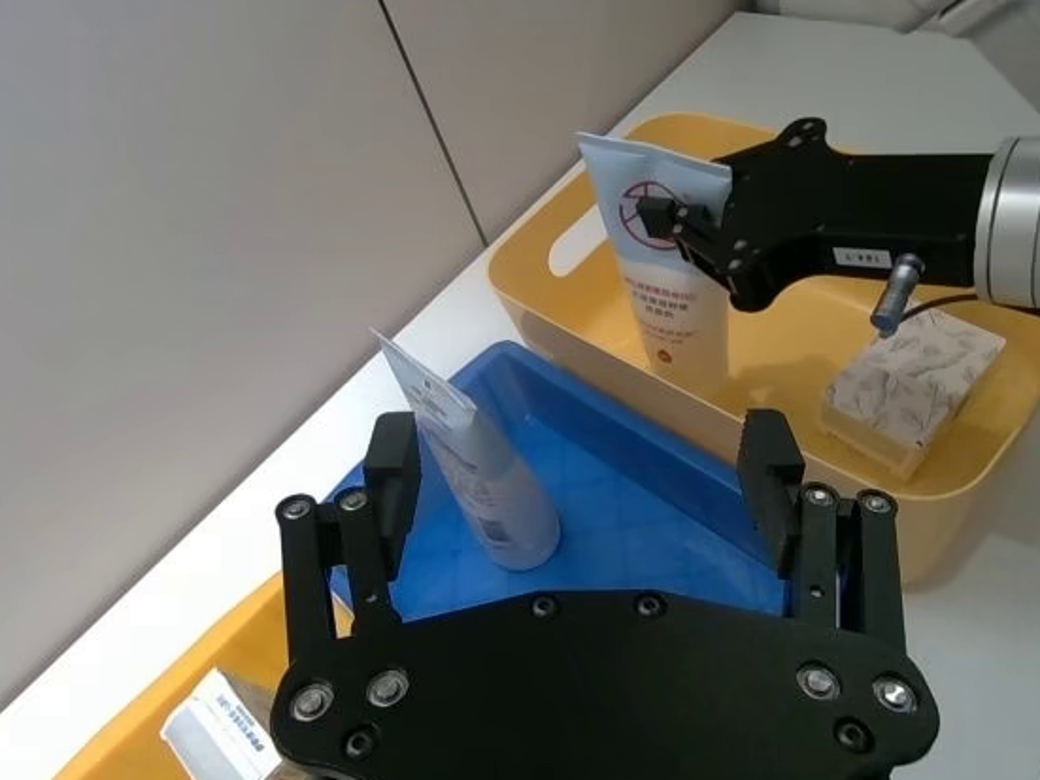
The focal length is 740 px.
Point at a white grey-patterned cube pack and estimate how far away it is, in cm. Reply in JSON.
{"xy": [912, 391], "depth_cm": 42.2}
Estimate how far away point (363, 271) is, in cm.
58.2
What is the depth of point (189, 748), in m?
0.315
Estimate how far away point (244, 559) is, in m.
0.495
